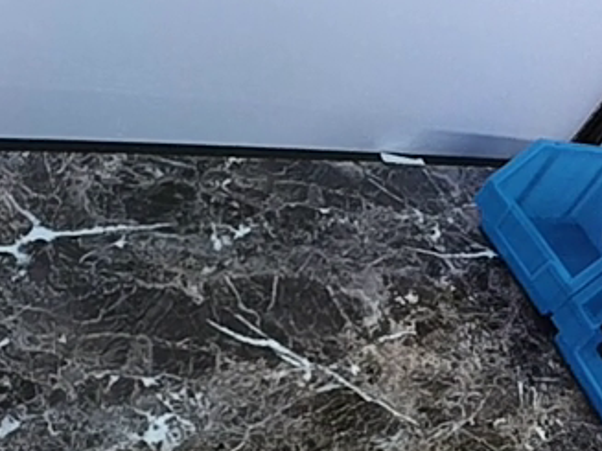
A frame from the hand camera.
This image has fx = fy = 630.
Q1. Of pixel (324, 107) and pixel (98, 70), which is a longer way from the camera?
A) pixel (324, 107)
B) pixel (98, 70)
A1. A) pixel (324, 107)

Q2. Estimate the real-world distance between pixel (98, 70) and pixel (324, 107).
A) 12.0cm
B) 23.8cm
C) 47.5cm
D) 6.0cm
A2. B) 23.8cm

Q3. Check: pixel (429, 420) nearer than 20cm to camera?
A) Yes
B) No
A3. B) No

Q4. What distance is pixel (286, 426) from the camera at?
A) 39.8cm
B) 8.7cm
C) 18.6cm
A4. A) 39.8cm

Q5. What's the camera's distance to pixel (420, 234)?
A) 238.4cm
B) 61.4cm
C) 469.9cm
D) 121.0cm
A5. B) 61.4cm

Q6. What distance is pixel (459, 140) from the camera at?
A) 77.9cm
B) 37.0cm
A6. A) 77.9cm

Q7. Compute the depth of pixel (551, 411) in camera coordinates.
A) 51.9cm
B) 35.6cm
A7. A) 51.9cm

